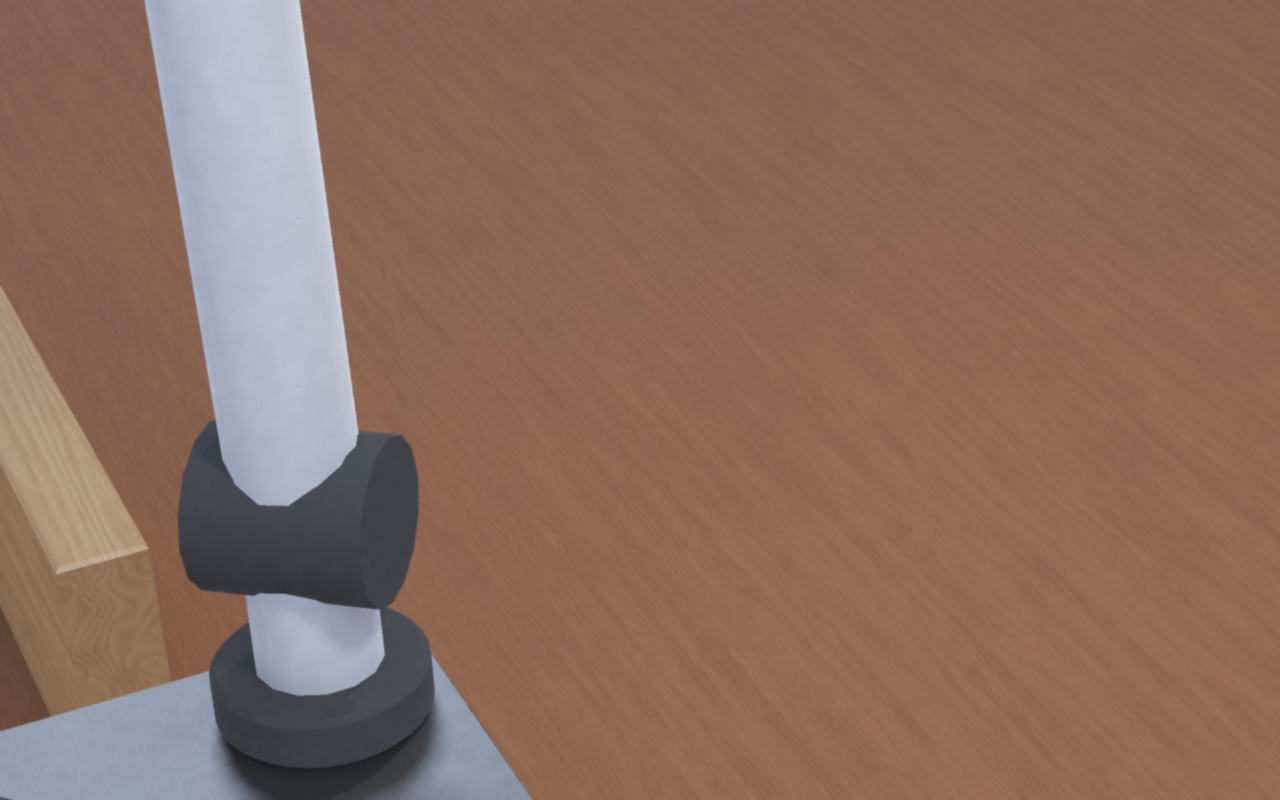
**Now determine: the spot at (222,69) or the spot at (174,320), which is farther from the camera?**
spot at (174,320)

**At what distance from the camera does the spot at (1051,244) appear, in cm? Number only.**
345

**From this vantage point, how far off is the spot at (412,681), in cm? Number only.**
161

**please estimate depth for the spot at (290,568)
[cm] Number only.**
154

**Which one is closer to the lens, the spot at (254,487) or the spot at (624,7), in this image?**
spot at (254,487)

